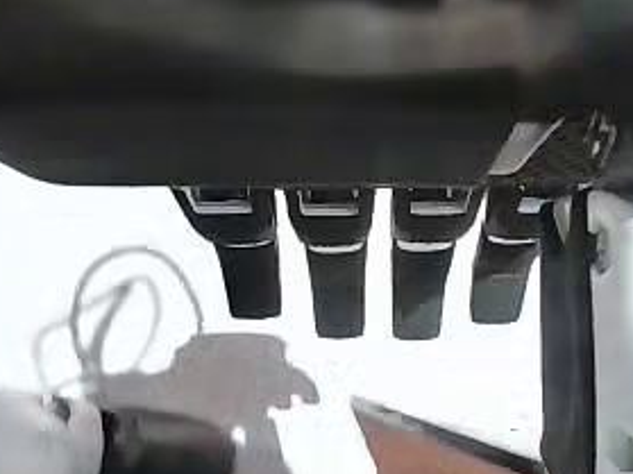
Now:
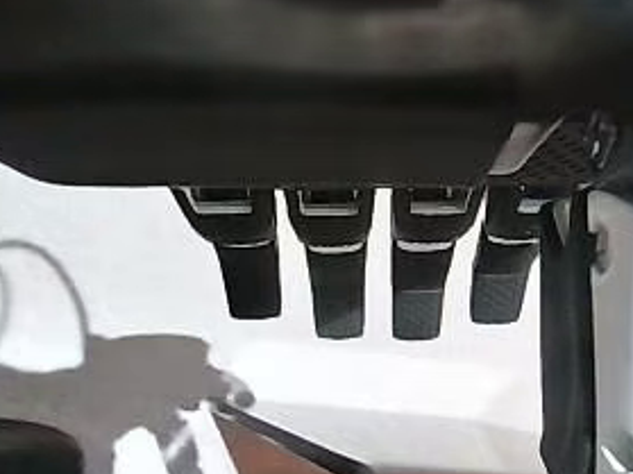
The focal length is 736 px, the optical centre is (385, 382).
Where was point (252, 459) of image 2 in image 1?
[397, 457]
